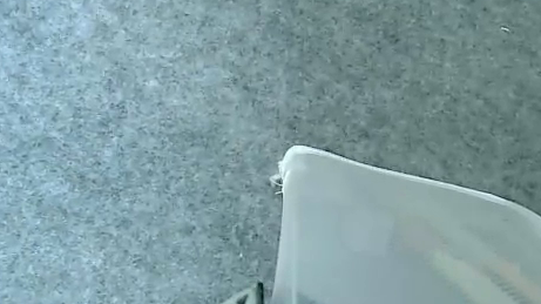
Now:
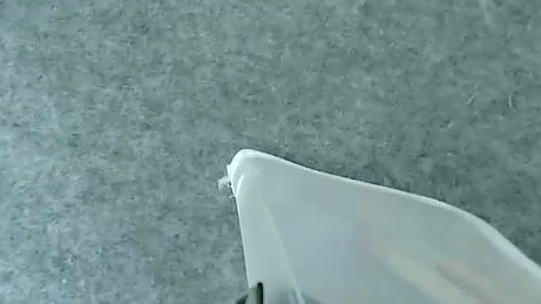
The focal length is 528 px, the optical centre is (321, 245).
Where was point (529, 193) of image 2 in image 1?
out of view
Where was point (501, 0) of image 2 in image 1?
out of view
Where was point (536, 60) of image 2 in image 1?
out of view
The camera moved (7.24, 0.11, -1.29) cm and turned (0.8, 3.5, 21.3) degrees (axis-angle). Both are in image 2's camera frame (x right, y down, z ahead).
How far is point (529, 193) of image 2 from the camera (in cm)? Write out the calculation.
In image 1: out of view, so can't triangulate
Depth by eye: about 28.7 cm
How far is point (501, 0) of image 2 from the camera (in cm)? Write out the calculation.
In image 1: out of view, so can't triangulate
Depth by eye: about 31.0 cm
